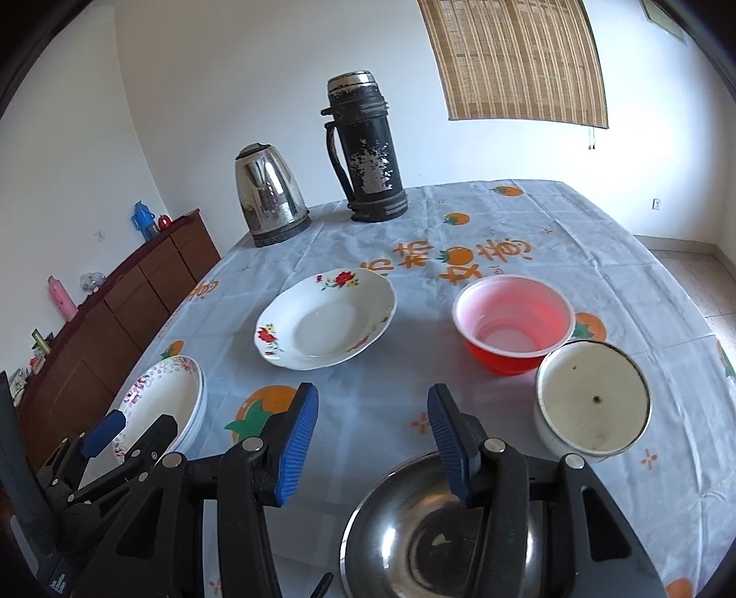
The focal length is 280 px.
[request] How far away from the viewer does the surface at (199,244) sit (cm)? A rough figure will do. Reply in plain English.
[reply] The camera sees the surface at (199,244) at a depth of 212 cm.
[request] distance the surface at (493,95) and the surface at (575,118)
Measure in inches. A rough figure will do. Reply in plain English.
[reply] Measured in 3D, the distance from the surface at (493,95) to the surface at (575,118) is 23 in.
